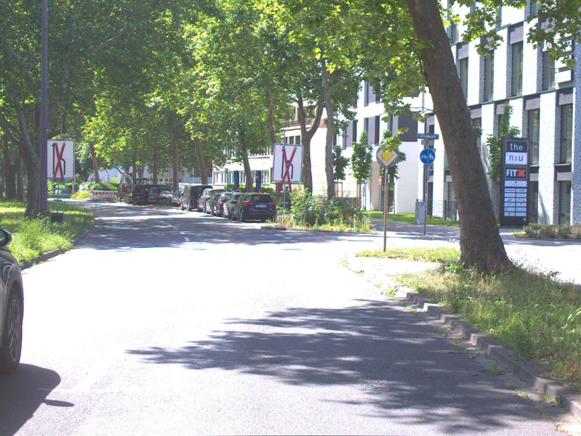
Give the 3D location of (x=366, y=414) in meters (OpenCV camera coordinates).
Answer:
(0.54, 1.38, 8.82)

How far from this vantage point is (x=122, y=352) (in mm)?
12491

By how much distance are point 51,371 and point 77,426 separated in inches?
106

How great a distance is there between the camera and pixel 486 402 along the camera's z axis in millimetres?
9295

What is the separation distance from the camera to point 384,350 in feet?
41.1

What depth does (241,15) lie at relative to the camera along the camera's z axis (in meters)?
62.5

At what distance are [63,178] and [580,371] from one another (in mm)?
42524

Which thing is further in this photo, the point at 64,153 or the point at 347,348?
the point at 64,153

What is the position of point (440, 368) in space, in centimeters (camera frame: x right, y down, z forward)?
(135, 135, 1120)

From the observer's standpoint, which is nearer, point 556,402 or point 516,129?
point 556,402

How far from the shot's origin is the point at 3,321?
988 centimetres

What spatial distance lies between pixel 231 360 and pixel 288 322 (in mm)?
3464

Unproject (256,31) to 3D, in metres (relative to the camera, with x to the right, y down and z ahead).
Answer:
(-1.63, -8.78, 58.92)

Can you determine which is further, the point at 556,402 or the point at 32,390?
the point at 32,390

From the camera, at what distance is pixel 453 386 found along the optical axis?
33.4 ft

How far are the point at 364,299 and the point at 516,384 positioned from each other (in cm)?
819

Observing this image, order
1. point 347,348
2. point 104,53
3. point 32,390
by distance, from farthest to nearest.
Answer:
point 104,53
point 347,348
point 32,390

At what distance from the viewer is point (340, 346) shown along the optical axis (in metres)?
12.8

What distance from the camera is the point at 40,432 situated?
8245mm

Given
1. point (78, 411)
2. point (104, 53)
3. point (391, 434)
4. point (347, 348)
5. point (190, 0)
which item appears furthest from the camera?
point (104, 53)

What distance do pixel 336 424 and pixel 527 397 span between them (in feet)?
6.36

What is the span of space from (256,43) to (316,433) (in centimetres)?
5951

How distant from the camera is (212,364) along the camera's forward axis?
1147 centimetres
